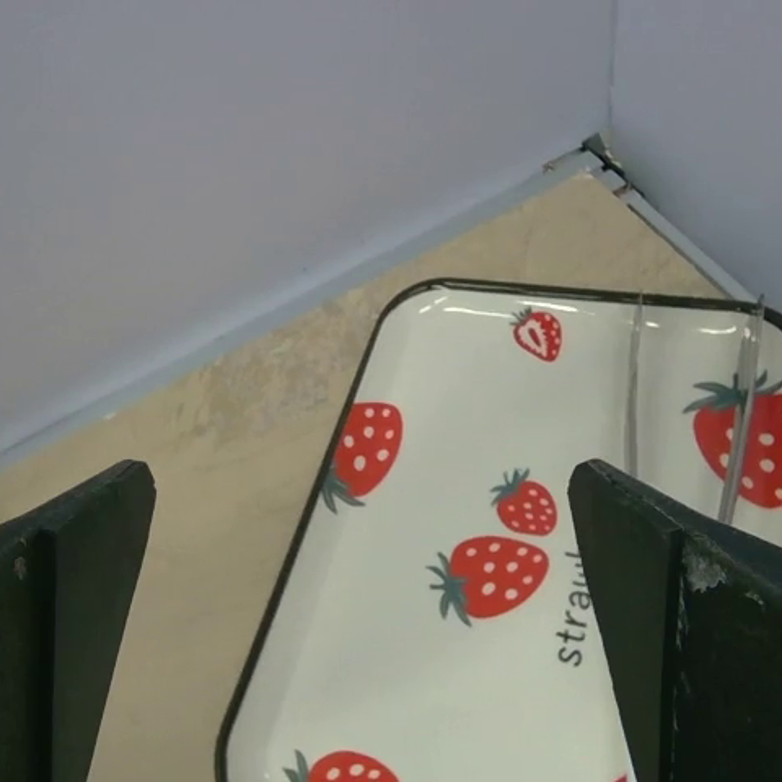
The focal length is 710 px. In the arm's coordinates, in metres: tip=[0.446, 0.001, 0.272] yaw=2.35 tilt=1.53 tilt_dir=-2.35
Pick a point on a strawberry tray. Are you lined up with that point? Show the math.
Strawberry tray: at (424, 676)
Going straight down, the gripper lands at: (512, 722)
Error right in the picture ≈ -0.043 m
Error up in the picture ≈ 0.024 m
Picture right, in the arm's axes = (cos(yaw), sin(yaw)) = (cos(2.35), sin(2.35)) = (-0.703, 0.711)
Picture up, in the arm's axes = (-sin(yaw), cos(yaw)) = (-0.711, -0.703)
Move = error right × picture right + error up × picture up = -0.043 × (-0.703, 0.711) + 0.024 × (-0.711, -0.703) = (0.013, -0.047) m
New position = tip + move = (0.446, 0.001) + (0.013, -0.047) = (0.459, -0.046) m
Distance to move = √(0.013² + (-0.047)²) = 0.049 m
Lined up (within 0.02 m)? 0.049 ≥ 0.02, so no
